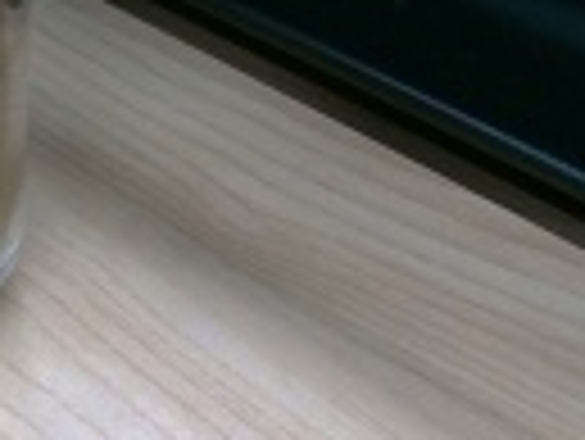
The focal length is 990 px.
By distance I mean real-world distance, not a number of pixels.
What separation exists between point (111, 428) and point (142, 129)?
0.280 feet

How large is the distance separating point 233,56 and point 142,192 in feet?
0.218

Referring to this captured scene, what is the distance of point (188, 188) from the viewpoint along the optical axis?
200mm

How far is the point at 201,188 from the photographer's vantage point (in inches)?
7.91

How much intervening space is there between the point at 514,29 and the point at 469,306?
0.118m

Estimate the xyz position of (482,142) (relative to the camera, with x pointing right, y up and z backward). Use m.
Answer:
(0.044, 0.017, -0.231)

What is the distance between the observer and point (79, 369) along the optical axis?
6.01 inches

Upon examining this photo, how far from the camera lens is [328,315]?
0.178m

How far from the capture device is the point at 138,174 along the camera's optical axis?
200mm

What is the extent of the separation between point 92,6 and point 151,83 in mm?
39

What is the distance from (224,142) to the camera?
0.711 feet

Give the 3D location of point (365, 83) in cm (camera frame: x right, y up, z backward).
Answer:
(1.7, 3.2, -24.2)

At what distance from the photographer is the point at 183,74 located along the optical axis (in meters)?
0.236

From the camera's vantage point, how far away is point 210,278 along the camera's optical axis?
178mm

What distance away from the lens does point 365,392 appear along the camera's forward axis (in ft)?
0.534

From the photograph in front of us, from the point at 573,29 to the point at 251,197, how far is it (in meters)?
0.134

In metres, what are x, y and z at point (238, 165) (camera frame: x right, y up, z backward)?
(-0.012, 0.011, -0.211)
